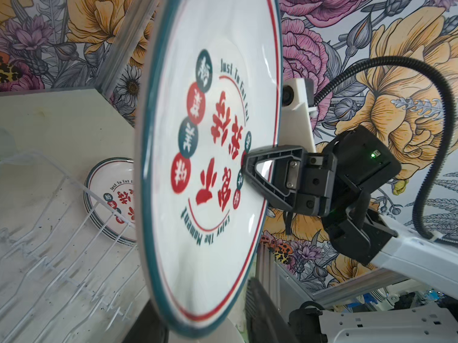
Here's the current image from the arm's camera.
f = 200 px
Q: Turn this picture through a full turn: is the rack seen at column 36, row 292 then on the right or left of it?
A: left
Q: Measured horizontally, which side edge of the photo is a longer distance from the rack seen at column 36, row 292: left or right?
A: right
